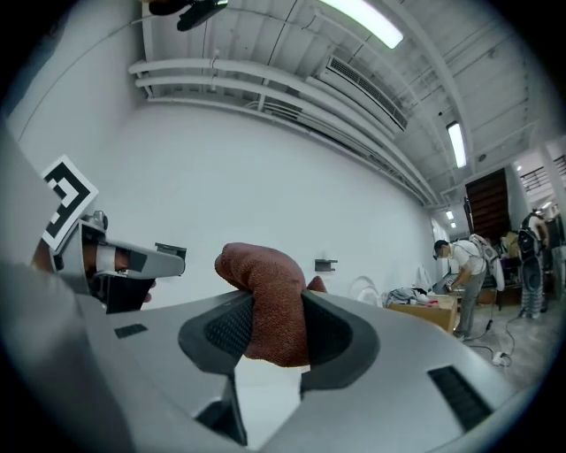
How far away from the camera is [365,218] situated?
1.46 metres

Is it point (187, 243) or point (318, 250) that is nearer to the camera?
point (187, 243)

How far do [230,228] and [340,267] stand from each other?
1.02 m

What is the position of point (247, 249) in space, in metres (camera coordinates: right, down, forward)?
(-0.029, 0.021, 0.107)

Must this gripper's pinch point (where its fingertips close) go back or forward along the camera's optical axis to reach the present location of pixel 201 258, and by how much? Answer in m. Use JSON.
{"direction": "forward", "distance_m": 0.670}

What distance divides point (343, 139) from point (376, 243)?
4.656 ft

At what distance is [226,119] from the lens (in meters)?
1.12

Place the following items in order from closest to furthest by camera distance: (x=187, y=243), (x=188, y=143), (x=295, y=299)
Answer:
(x=295, y=299), (x=187, y=243), (x=188, y=143)

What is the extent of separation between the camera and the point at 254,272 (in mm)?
97

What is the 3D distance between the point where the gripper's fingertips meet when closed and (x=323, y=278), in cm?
109.5

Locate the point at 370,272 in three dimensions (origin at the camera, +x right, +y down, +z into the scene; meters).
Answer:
(0.989, 0.532, 1.284)

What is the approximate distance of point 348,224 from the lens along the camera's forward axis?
52.04 inches

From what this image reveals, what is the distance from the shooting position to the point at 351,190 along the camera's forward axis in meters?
1.49

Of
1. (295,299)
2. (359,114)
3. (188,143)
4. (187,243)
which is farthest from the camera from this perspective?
(359,114)

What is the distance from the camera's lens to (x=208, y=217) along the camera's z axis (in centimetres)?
85.7

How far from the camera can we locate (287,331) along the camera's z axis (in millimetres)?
77

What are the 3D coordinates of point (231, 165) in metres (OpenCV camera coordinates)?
(-0.424, -0.487, 1.014)

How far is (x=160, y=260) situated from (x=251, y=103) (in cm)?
169.7

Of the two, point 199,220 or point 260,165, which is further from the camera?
point 260,165

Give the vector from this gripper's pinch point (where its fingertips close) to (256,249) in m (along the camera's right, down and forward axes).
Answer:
(-0.014, -0.032, 0.001)

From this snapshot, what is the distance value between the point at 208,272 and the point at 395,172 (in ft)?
10.13

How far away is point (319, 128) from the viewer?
4.647 ft

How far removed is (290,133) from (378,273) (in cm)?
195.9

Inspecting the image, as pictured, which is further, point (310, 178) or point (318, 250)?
point (310, 178)

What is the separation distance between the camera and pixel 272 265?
9.9 cm

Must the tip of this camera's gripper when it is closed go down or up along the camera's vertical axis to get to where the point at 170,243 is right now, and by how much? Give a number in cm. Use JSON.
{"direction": "down", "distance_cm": 7.4}

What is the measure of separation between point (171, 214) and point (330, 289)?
1.38 m
